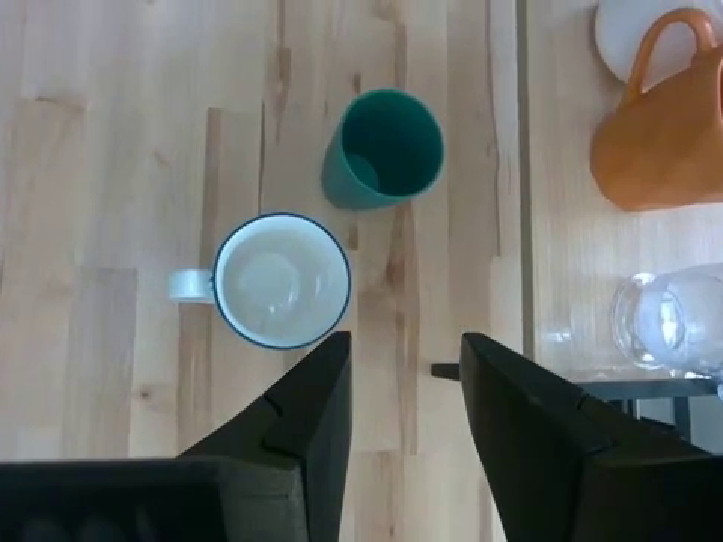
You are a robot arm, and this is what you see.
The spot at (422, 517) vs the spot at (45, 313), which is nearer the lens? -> the spot at (45, 313)
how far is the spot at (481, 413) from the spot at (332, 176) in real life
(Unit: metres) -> 0.300 m
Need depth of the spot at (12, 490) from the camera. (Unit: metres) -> 0.035 m
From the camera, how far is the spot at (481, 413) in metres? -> 0.094 m
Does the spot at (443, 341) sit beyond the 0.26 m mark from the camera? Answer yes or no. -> yes
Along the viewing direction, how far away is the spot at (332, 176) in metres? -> 0.374 m
